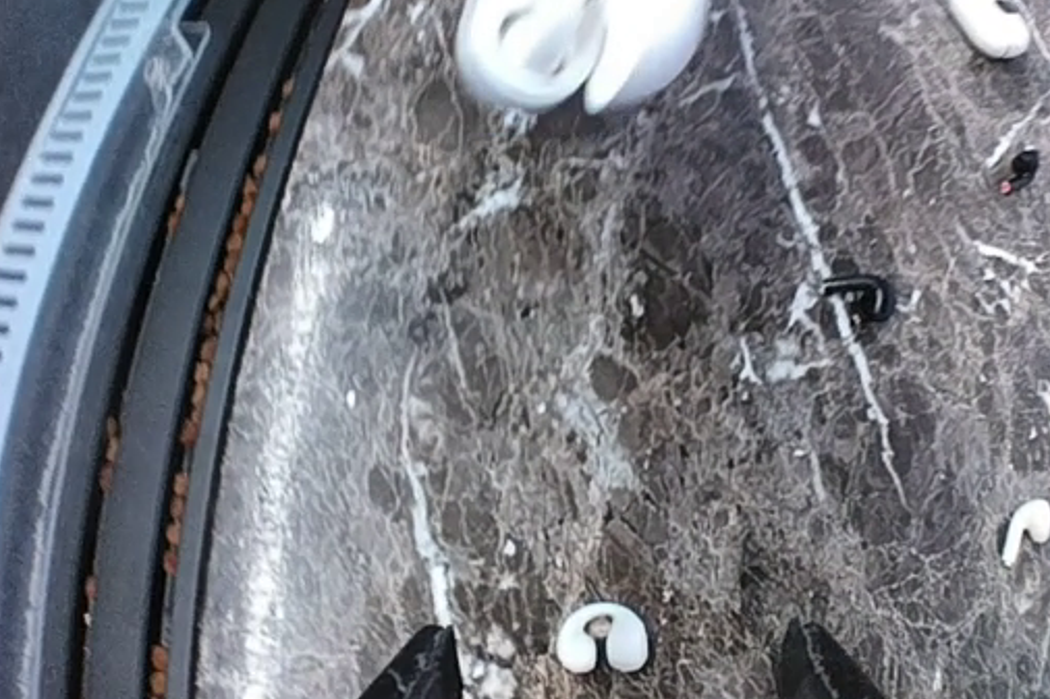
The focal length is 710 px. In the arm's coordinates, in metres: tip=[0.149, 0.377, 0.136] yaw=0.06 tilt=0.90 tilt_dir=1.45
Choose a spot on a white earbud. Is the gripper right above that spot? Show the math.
White earbud: at (611, 621)
Spot straight below the gripper: (534, 632)
Error right in the image ≈ 0.024 m
Error up in the image ≈ 0.004 m
Image right, in the arm's axes = (cos(yaw), sin(yaw)) = (cos(0.06), sin(0.06)) = (0.998, 0.060)
Image up, in the arm's axes = (-sin(yaw), cos(yaw)) = (-0.060, 0.998)
Move = error right · image right + error up · image up = 0.024 · (0.998, 0.060) + 0.004 · (-0.060, 0.998) = (0.024, 0.005) m
New position = tip + move = (0.149, 0.377) + (0.024, 0.005) = (0.173, 0.382) m
Distance to move = √(0.024² + 0.005²) = 0.025 m
Lined up (within 0.02 m)? 0.025 ≥ 0.02, so no
